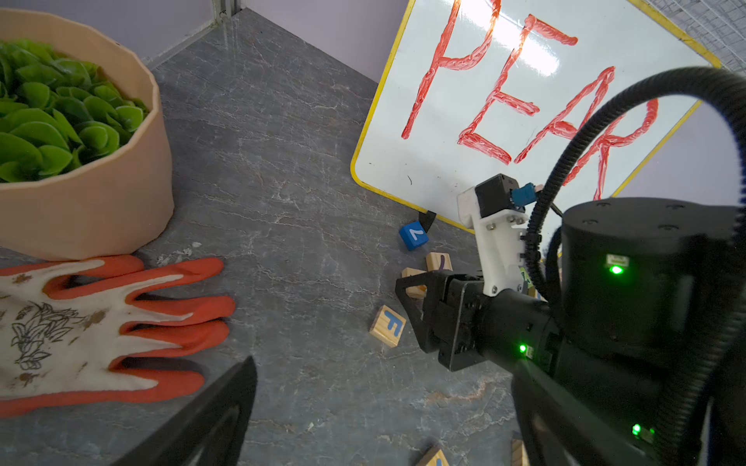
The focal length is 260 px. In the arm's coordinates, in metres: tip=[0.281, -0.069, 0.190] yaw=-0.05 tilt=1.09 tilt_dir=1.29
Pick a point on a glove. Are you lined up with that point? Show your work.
Glove: at (101, 331)
Going straight down, the gripper lands at: (295, 398)
Error right in the image ≈ -0.148 m
Error up in the image ≈ 0.037 m
Image right, in the arm's axes = (cos(yaw), sin(yaw)) = (cos(-0.05), sin(-0.05)) = (0.999, -0.050)
Image up, in the arm's axes = (-sin(yaw), cos(yaw)) = (0.050, 0.999)
Move = error right × image right + error up × image up = -0.148 × (0.999, -0.050) + 0.037 × (0.050, 0.999) = (-0.146, 0.044) m
Target = tip + move = (0.281, -0.069) + (-0.146, 0.044) = (0.135, -0.025) m
Distance to move = √((-0.146)² + 0.044²) = 0.152 m
Lined up (within 0.02 m)? 0.152 ≥ 0.02, so no
